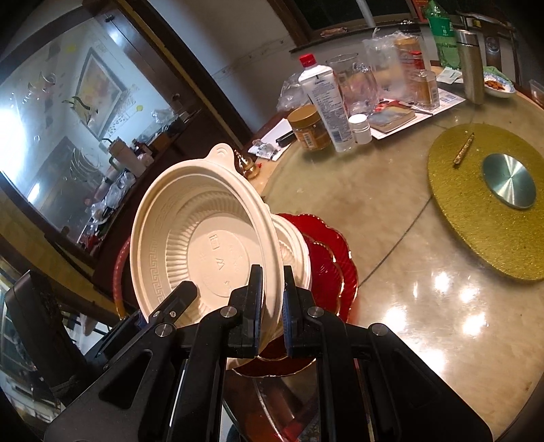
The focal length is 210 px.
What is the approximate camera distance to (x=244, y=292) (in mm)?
98

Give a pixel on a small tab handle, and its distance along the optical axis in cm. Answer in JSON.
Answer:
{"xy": [223, 155], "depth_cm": 13.4}

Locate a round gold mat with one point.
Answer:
(476, 221)

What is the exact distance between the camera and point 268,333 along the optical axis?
9.9cm

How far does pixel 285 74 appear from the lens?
1336 millimetres

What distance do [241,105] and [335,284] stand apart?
6.249 feet

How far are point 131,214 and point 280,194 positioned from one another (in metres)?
0.868

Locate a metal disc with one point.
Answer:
(510,180)

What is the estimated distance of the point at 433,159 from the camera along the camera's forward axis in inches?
10.26

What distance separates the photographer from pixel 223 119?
1.562 metres

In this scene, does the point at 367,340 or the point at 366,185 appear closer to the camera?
the point at 367,340

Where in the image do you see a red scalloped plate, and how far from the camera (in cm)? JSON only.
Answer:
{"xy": [337, 265], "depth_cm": 21.4}

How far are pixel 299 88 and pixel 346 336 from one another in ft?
2.331

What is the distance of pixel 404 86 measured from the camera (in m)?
0.327

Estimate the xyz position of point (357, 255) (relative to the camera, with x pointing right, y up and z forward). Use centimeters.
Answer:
(12.3, -4.6, 27.4)

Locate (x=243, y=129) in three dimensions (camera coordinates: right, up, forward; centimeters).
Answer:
(-22.5, 78.8, 165.4)

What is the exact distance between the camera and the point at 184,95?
1207mm

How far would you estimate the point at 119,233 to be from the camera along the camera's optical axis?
0.844 m

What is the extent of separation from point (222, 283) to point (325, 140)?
34.5cm

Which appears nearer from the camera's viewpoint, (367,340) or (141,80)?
(367,340)
